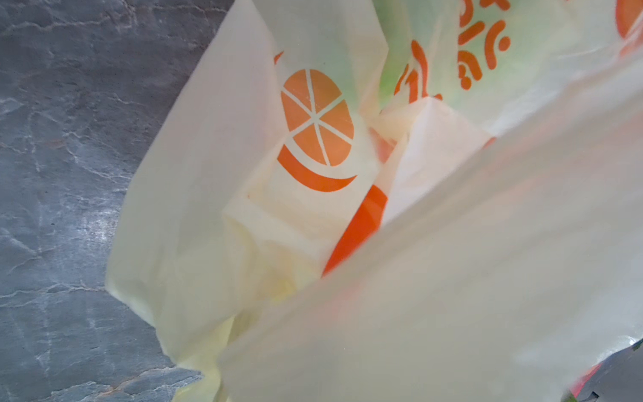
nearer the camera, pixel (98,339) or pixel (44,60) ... pixel (44,60)
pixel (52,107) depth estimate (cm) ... 10.9
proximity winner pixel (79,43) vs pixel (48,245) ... pixel (79,43)
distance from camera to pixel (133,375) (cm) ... 16.8
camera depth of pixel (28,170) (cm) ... 11.3
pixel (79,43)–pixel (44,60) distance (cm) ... 1.3
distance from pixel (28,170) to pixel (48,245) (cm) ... 3.3
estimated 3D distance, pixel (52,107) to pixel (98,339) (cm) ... 11.1
